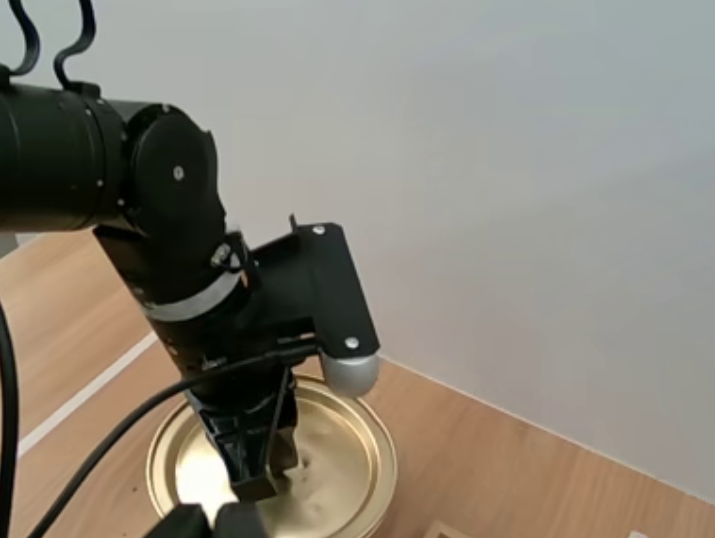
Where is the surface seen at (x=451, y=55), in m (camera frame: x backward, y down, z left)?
(-0.486, -0.135, -0.059)

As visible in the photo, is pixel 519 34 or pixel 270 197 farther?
pixel 270 197

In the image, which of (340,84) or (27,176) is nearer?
(27,176)

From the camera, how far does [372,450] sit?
50.6 cm

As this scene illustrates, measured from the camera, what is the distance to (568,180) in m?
0.49

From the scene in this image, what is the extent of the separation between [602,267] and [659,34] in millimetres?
157

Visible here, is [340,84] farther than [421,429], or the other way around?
[421,429]

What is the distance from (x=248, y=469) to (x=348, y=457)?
0.13 metres

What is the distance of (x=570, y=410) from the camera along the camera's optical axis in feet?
1.97

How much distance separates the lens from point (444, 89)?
1.645ft

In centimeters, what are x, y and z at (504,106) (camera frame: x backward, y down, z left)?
(-48.6, -10.3, -9.3)

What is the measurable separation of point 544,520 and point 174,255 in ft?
1.22

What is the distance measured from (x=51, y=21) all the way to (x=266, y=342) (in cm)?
44.3

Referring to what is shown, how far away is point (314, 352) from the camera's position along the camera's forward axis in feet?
1.24

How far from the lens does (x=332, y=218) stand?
0.62 metres

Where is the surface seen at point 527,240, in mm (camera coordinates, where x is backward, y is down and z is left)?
(-533, -19, -119)

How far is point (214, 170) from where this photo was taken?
0.33 meters

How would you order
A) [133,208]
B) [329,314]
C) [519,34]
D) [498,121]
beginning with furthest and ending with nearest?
1. [498,121]
2. [519,34]
3. [329,314]
4. [133,208]

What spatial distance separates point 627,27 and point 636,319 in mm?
199

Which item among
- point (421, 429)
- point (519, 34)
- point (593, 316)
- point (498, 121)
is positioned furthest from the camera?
point (421, 429)

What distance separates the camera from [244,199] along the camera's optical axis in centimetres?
66.1

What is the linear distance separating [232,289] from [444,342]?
305 millimetres

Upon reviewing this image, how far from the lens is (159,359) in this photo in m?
0.66
